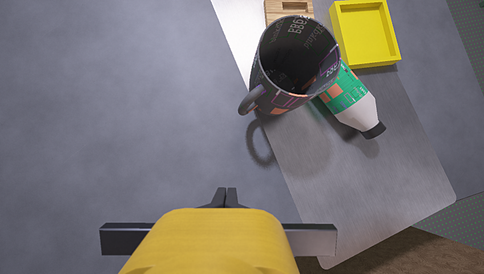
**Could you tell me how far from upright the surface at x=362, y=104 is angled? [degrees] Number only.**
75

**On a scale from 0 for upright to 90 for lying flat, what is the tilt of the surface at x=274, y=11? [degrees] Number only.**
90

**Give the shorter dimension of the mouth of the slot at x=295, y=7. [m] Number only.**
0.018

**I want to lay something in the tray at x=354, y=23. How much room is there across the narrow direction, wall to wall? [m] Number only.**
0.078

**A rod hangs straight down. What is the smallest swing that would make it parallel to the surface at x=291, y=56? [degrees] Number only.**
4

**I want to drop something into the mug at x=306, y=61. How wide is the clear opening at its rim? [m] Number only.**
0.083

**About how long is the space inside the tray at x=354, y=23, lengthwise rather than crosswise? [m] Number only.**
0.096

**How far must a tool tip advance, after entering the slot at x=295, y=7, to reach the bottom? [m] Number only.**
0.009

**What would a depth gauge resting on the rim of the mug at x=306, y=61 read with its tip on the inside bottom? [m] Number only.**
0.105

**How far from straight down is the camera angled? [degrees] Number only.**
9

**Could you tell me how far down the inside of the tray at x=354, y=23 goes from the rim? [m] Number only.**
0.010

